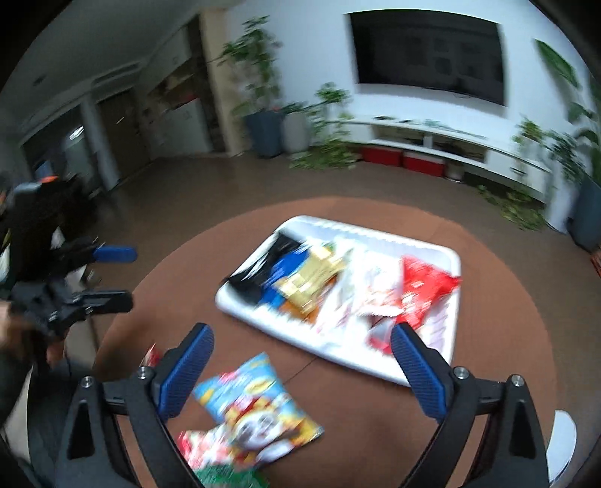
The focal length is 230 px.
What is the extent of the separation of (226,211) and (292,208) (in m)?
1.266

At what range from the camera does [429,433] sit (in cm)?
14.0

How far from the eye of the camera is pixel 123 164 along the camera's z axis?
318.0cm

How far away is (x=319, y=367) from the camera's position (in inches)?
8.39

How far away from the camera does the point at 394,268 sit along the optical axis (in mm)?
294

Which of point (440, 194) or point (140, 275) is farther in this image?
point (440, 194)

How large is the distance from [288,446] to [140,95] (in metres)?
5.308

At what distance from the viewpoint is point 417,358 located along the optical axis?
7.7 cm

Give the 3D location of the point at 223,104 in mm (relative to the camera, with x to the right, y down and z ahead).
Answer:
(-929, -1853, 2167)

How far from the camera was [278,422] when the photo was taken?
156 millimetres

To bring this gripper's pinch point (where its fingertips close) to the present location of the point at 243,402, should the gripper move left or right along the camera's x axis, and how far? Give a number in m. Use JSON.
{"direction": "left", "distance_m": 0.051}

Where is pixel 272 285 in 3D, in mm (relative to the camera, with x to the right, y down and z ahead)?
(-36, 30, 282)

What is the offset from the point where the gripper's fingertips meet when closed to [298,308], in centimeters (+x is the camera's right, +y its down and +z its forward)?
(-0.5, 1.6, 12.2)

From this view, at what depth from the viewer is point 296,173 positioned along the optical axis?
191.4 cm

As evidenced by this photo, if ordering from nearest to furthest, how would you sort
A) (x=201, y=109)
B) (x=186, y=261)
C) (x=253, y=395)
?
(x=253, y=395)
(x=186, y=261)
(x=201, y=109)

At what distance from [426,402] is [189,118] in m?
3.761

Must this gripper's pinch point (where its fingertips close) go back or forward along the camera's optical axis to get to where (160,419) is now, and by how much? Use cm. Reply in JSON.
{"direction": "back", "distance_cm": 8.4}

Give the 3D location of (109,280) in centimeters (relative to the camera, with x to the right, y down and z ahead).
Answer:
(-138.5, 14.2, 123.0)

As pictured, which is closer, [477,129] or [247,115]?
[477,129]

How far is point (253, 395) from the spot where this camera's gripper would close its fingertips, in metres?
0.105

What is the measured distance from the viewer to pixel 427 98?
134.8 cm

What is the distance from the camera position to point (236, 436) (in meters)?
0.142

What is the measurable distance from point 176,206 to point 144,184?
5.483 ft

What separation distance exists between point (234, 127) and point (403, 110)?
1964mm

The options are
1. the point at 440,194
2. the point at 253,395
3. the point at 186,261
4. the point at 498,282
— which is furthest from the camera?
the point at 440,194

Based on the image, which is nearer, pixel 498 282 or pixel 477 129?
pixel 498 282

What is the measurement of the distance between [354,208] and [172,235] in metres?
1.482
